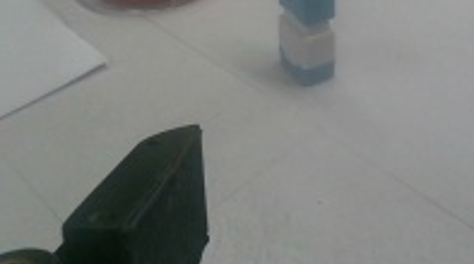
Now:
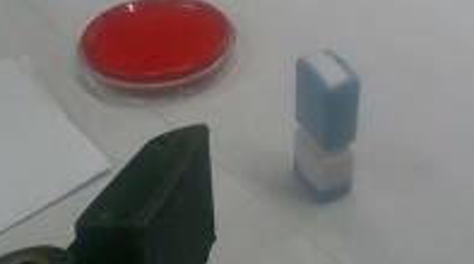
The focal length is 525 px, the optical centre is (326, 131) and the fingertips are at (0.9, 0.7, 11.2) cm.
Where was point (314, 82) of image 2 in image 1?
out of view
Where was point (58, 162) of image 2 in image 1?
[56, 61]
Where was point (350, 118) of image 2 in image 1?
out of view
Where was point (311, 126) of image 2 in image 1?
[292, 2]
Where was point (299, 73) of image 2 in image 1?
out of view
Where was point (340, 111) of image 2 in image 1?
out of view
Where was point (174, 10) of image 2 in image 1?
out of view
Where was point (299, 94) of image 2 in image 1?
out of view
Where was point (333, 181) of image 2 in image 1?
[315, 61]
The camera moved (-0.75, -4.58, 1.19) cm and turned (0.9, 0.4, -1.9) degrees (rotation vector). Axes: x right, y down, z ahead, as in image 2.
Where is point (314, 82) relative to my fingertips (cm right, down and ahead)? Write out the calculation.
In image 1: out of view, so can't triangulate
Estimated depth ≈ 18.1 cm
Right of the camera = (x − centre x) × depth / focal length = (314 − 326) × 18.1 / 525 = -0.4 cm
Down from the camera = (y − centre y) × depth / focal length = (82 − 131) × 18.1 / 525 = -1.7 cm
From the fingertips = (right, down, depth) − fingertips = (-0.4, -1.7, 18.1) − (0.9, 0.7, 11.2) = (-1.3, -2.4, 6.9) cm
If I closed now, would that point be between the fingertips? no
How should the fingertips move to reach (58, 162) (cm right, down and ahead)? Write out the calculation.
In image 1: (56, 61)
Lens distortion: small
With the camera's turn undone = (56, 61) rotated by (-0.9, -0.4, 1.9) degrees = (54, 60)
Shift in y = 60 − 162 = -102 px
Pixels from centre = 60 − 131 = -71 px
Depth = (focal length × move down − pixels from centre × move ahead) / shift = (525 × (-4.58) − (-71) × 1.19) / (-102) = (-2404.5 − (-84.49)) / (-102) = -2320.01 / (-102) = 22.7 cm
Right of the camera = (x − centre x) × depth / focal length = (58 − 326) × 22.7 / 525 = -11.6 cm
Down from the camera = (y − centre y) × depth / focal length = (162 − 131) × 22.7 / 525 = 1.3 cm
From the fingertips = (right, down, depth) − fingertips = (-11.6, 1.3, 22.7) − (0.9, 0.7, 11.2) = (-12.5, 0.6, 11.5) cm
If I closed now, would that point be between the fingertips? no
